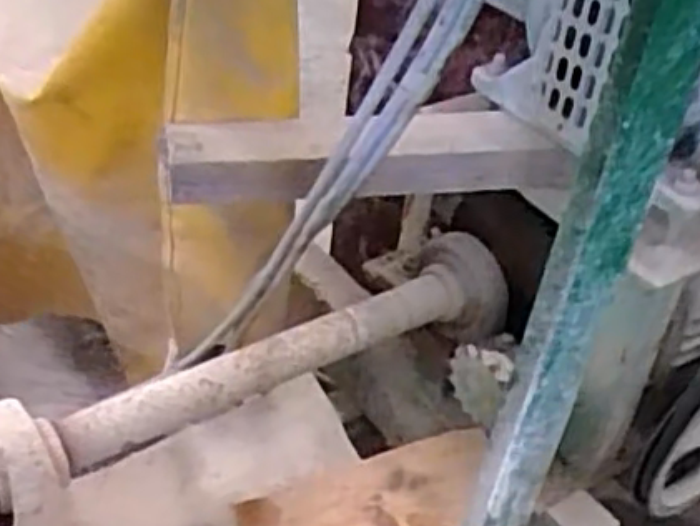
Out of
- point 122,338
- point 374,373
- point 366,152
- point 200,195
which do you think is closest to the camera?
point 366,152

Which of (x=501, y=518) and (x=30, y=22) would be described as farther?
(x=30, y=22)

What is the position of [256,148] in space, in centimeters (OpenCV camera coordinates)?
(-7.4, -9.0, 78.0)

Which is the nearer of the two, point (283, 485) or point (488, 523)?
point (488, 523)

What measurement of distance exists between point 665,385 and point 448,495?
0.22 metres

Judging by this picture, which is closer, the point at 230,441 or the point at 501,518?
the point at 501,518

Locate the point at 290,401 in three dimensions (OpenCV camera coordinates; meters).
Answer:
(-0.063, 0.145, 1.031)

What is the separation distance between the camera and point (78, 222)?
1.03 meters

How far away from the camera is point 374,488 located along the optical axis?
90.3 centimetres

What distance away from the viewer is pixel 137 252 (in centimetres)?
102.7

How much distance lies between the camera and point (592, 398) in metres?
0.83

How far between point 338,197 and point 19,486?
287 mm

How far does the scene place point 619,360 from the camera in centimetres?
80.3

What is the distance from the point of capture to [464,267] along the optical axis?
88.5 centimetres

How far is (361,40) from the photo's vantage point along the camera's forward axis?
1.19 m

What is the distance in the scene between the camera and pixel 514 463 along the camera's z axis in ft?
2.06

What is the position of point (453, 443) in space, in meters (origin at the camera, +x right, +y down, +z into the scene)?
(0.095, 0.166, 0.903)

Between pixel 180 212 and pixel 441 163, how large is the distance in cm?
23.4

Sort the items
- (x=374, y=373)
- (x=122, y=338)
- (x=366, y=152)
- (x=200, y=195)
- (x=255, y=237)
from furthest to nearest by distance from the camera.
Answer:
(x=122, y=338) → (x=374, y=373) → (x=255, y=237) → (x=200, y=195) → (x=366, y=152)

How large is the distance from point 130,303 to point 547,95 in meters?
0.54

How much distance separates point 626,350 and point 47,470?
17.83 inches

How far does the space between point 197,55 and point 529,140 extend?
283 millimetres

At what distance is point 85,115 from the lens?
88.8 cm
